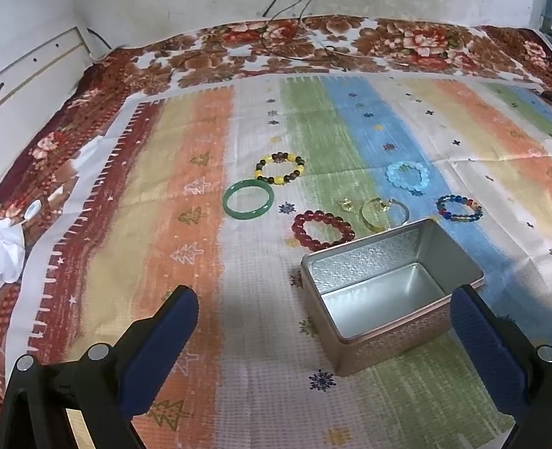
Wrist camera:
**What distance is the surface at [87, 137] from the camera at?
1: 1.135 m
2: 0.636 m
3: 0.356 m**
2

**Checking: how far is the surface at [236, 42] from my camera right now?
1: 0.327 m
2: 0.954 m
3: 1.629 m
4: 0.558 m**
2

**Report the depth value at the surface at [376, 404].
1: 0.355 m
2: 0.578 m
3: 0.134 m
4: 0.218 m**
4

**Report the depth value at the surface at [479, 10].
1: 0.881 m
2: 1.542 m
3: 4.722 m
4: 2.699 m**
1

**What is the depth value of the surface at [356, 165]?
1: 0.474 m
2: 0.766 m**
1

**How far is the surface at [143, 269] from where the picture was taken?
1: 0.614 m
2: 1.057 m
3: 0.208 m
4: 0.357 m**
4

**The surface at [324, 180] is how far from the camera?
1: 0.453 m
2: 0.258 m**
1

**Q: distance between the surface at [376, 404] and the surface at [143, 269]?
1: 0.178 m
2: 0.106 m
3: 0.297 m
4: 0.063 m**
3

